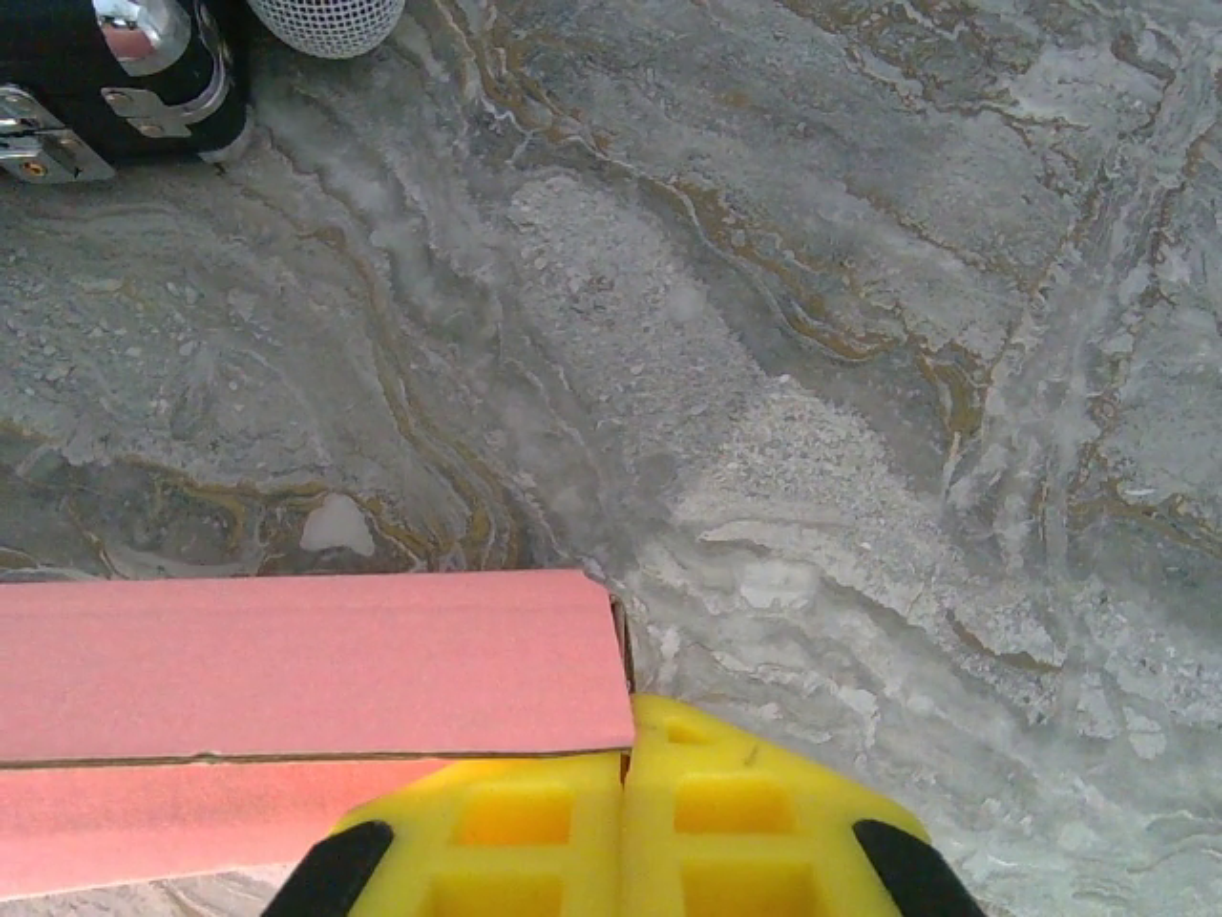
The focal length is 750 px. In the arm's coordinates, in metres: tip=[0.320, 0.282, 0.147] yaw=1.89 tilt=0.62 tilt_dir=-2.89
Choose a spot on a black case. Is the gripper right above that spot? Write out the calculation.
Black case: pixel (86, 113)
Going straight down, the gripper lands at: (601, 654)
Gap right in the picture ~ -0.133 m
Gap up in the picture ~ 0.145 m
Picture right, in the arm's axes = (cos(yaw), sin(yaw)) = (cos(1.89), sin(1.89)) = (-0.314, 0.949)
Picture up, in the arm's axes = (-sin(yaw), cos(yaw)) = (-0.949, -0.314)
Move = gap right * picture right + gap up * picture up = -0.133 * (-0.314, 0.949) + 0.145 * (-0.949, -0.314) = (-0.096, -0.172) m
Goal = tip + move = (0.320, 0.282) + (-0.096, -0.172) = (0.224, 0.110) m
Distance to move = sqrt((-0.096)**2 + (-0.172)**2) = 0.197 m
Lined up (within 0.02 m)? 0.197 >= 0.02, so no
